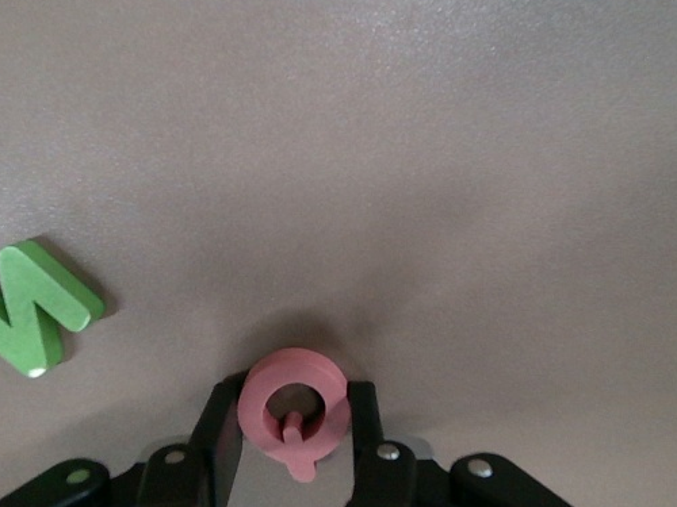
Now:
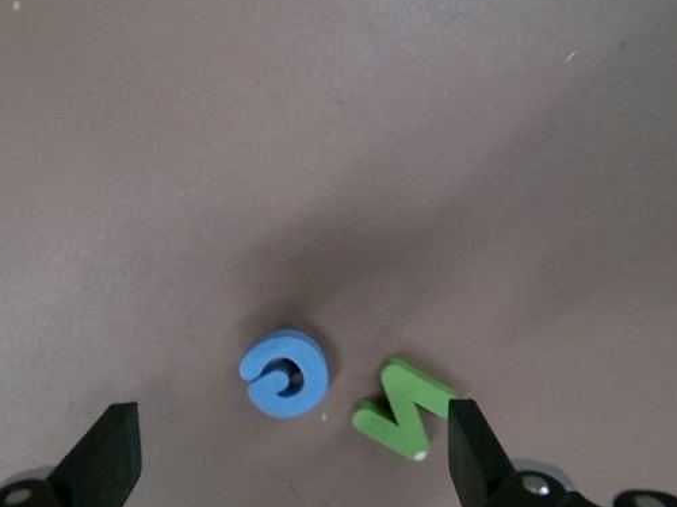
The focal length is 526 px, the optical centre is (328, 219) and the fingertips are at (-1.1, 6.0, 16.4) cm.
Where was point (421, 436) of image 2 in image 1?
[38, 346]
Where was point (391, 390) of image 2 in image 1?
[7, 279]
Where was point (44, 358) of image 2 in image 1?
out of view
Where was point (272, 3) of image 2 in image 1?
out of view
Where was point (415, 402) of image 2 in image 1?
[36, 301]
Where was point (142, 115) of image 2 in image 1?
out of view
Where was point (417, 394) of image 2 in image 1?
[40, 292]
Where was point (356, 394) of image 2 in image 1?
out of view
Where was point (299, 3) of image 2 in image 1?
out of view
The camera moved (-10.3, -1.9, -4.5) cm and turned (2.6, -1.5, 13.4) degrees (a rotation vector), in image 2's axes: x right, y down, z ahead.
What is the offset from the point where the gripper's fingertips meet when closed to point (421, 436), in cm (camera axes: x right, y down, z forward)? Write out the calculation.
Same point in image 1: (38, 346)
Lens distortion: small
Corrected for the turn = (38, 346) rotated by (-2.6, 1.5, -13.4) degrees = (91, 432)
Parallax in x = 91 − 421 = -330 px
Pixels from centre = 91 − 328 = -237 px
Depth = (focal length × move right − pixels from centre × move ahead) ÷ parallax = (526 × (-10.3) − (-237) × (-4.5)) ÷ (-330) = (-5417.8 − 1066.5) ÷ (-330) = -6484.3 ÷ (-330) = 19.6 cm
Right of the camera = (x − centre x) × depth ÷ focal length = (421 − 328) × 19.6 ÷ 526 = 3.5 cm
Down from the camera = (y − centre y) × depth ÷ focal length = (436 − 219) × 19.6 ÷ 526 = 8.1 cm
From the fingertips = (right, down, depth) − fingertips = (3.5, 8.1, 19.6) − (-1.1, 6.0, 16.4) = (4.6, 2.1, 3.2) cm
Between the fingers? no
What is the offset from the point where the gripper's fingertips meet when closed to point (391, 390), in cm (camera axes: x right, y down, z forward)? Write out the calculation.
Same point in image 1: (7, 279)
Lens distortion: small
Corrected for the turn = (7, 279) rotated by (-2.6, 1.5, -13.4) degrees = (48, 373)
Parallax in x = 48 − 391 = -343 px
Pixels from centre = 48 − 328 = -280 px
Depth = (focal length × move right − pixels from centre × move ahead) ÷ parallax = (526 × (-10.3) − (-280) × (-4.5)) ÷ (-343) = (-5417.8 − 1260) ÷ (-343) = -6677.8 ÷ (-343) = 19.5 cm
Right of the camera = (x − centre x) × depth ÷ focal length = (391 − 328) × 19.5 ÷ 526 = 2.3 cm
Down from the camera = (y − centre y) × depth ÷ focal length = (390 − 219) × 19.5 ÷ 526 = 6.3 cm
From the fingertips = (right, down, depth) − fingertips = (2.3, 6.3, 19.5) − (-1.1, 6.0, 16.4) = (3.4, 0.3, 3.1) cm
Between the fingers? no
